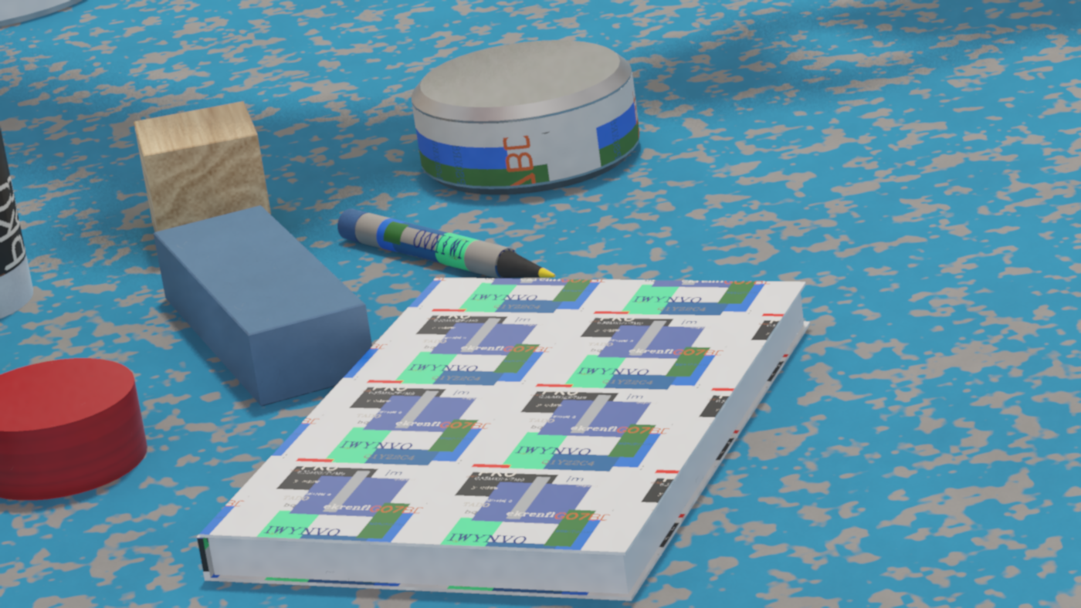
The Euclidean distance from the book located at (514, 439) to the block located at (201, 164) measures 26.1 cm.
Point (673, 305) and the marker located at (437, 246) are 12.7 cm apart.
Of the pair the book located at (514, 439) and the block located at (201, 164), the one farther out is the block.
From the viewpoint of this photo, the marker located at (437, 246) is 115.7 cm away.
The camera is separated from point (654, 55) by 135.6 cm.
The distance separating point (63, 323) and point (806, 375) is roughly 28.4 cm.
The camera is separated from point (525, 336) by 105.3 cm.
